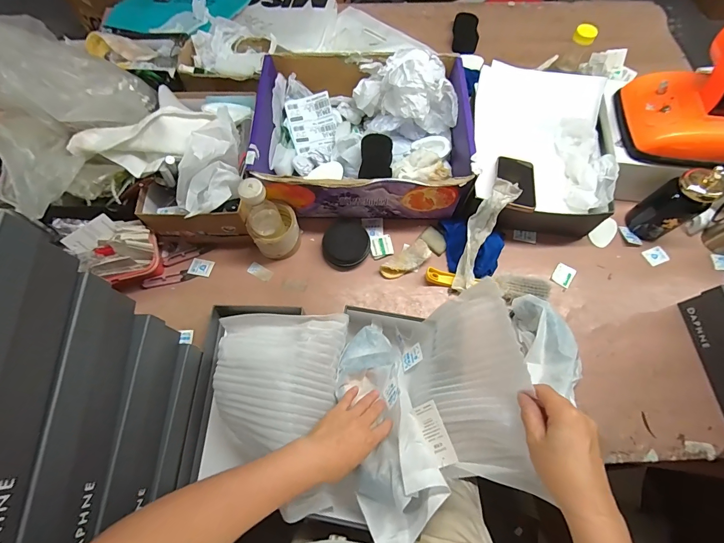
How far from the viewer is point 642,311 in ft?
2.178

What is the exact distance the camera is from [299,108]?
0.772 metres

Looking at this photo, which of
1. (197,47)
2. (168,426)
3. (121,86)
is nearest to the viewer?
(168,426)

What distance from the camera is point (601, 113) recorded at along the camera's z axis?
2.316ft

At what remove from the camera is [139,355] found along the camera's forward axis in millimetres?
448

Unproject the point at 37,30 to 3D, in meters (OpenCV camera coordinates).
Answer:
(-0.582, -0.432, 0.629)

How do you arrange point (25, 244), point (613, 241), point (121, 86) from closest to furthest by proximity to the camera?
point (25, 244)
point (121, 86)
point (613, 241)

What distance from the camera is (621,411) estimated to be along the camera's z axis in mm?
597

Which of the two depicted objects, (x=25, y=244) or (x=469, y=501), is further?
(x=469, y=501)

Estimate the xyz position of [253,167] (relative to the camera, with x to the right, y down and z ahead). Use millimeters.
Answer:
(-192, -184, 618)

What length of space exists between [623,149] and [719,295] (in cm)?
30.3

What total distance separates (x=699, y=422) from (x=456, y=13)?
1.083 m

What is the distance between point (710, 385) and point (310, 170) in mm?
827

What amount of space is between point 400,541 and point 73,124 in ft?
2.754

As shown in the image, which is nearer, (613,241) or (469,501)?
(469,501)

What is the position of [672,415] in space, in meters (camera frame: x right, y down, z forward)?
(0.524, 0.244, 0.591)

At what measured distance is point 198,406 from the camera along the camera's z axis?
56.9 cm

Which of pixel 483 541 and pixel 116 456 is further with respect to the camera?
pixel 483 541

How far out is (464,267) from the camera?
0.667 m

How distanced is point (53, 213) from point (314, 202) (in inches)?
17.18

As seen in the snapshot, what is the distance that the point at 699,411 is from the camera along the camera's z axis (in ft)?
1.954

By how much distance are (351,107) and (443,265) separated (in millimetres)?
409

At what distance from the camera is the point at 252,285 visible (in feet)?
2.256
